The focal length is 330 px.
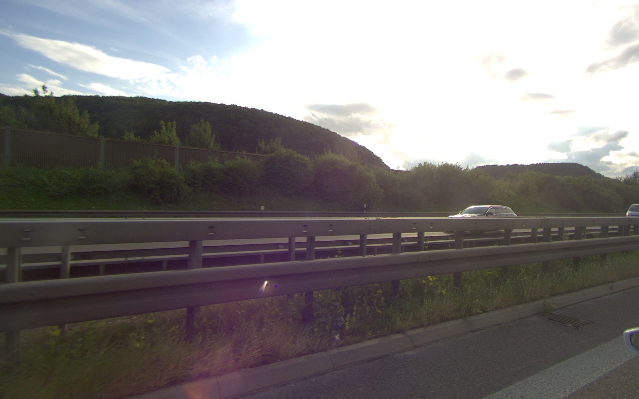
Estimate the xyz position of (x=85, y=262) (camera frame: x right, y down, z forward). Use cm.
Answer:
(-262, 65, 363)

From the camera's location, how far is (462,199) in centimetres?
3964

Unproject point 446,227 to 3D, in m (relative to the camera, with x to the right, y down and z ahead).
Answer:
(1.83, 0.36, 4.82)

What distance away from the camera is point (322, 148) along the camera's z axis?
1559 inches

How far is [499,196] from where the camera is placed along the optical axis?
1788 inches

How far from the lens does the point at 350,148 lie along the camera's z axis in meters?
40.2

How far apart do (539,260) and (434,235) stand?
80.4 inches

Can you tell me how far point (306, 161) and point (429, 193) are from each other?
51.9ft

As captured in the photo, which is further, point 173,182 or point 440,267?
point 173,182

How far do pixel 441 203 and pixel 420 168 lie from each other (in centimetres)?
448

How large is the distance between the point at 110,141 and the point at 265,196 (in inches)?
465

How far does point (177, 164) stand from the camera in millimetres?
26396

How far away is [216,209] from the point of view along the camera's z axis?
23150 millimetres

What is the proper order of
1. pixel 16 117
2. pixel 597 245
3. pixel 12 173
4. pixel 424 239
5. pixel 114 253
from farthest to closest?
pixel 16 117 > pixel 12 173 > pixel 597 245 > pixel 424 239 > pixel 114 253

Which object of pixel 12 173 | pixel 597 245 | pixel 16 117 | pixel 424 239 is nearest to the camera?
pixel 424 239

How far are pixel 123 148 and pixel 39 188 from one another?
6167 mm

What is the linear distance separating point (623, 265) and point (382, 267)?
6.36 meters

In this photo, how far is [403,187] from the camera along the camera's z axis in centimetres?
3301

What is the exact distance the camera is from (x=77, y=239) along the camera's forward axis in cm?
261

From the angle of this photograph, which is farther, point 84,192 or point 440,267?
point 84,192

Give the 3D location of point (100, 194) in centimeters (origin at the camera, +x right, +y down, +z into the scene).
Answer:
(-1392, -46, 2056)

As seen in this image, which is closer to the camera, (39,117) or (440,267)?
(440,267)

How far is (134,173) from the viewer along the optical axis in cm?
2146
